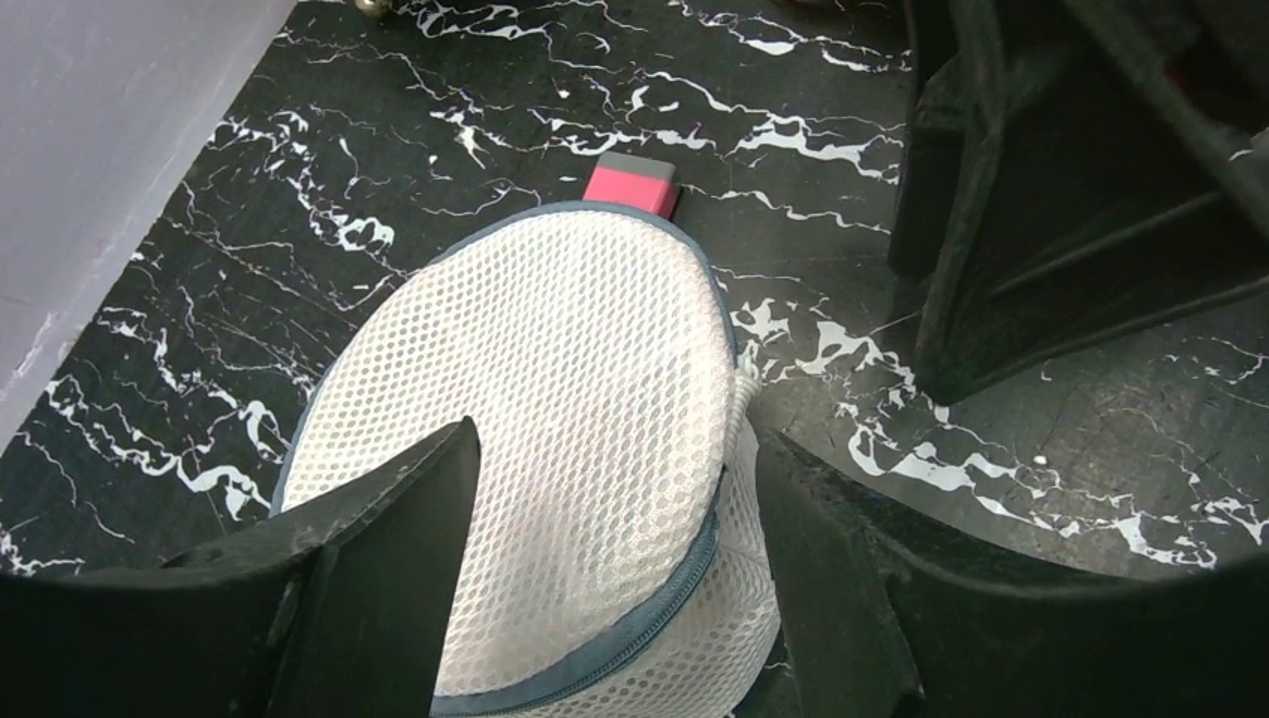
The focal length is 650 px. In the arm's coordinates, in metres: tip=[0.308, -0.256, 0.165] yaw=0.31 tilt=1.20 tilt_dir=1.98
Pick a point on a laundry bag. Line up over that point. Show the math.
Laundry bag: pixel (552, 335)
Where the gripper would land: (624, 453)
Offset right in the image ≈ -0.028 m
Offset up in the image ≈ 0.040 m
Image right, in the arm's axes = (cos(yaw), sin(yaw)) = (cos(0.31), sin(0.31)) = (0.952, 0.305)
Image up, in the arm's axes = (-sin(yaw), cos(yaw)) = (-0.305, 0.952)
Move = offset right × image right + offset up × image up = -0.028 × (0.952, 0.305) + 0.040 × (-0.305, 0.952) = (-0.039, 0.030) m
New position = tip + move = (0.308, -0.256) + (-0.039, 0.030) = (0.269, -0.226) m
Length of the move = √((-0.039)² + 0.030²) = 0.049 m
Lined up before the move (within 0.02 m)? 0.049 ≥ 0.02, so no
